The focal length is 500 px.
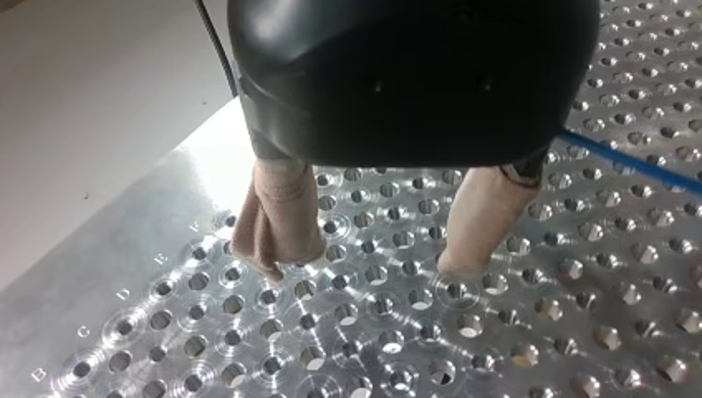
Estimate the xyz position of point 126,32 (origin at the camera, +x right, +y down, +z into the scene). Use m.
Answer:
(-0.781, -0.618, 1.715)

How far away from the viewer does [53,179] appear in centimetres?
129.4

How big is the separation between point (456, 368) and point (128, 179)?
125.7cm

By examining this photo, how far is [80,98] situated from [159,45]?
306 millimetres

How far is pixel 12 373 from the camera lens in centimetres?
19.0

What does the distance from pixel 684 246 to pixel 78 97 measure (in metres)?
1.672

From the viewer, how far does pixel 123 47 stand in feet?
5.450

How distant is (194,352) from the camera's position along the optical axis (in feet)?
0.611

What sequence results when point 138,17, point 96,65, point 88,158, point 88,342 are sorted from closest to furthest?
point 88,342 → point 88,158 → point 96,65 → point 138,17

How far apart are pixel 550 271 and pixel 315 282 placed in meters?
0.090

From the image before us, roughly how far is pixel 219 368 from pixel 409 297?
0.074m

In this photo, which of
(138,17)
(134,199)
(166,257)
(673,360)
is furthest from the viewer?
(138,17)

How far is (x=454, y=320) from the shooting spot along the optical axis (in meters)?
0.181

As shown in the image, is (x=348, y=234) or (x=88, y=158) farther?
(x=88, y=158)

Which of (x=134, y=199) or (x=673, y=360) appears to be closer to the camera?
(x=673, y=360)

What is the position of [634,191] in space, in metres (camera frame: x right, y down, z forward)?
(0.116, -0.010, 0.210)

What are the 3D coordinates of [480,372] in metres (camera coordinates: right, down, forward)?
(0.042, 0.053, 0.169)

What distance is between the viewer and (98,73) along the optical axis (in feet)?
5.176

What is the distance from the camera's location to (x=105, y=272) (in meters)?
0.215

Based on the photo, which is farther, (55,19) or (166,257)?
(55,19)

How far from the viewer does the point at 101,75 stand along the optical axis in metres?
1.571

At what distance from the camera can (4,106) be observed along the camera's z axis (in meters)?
1.527

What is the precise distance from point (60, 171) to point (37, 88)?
0.440 metres
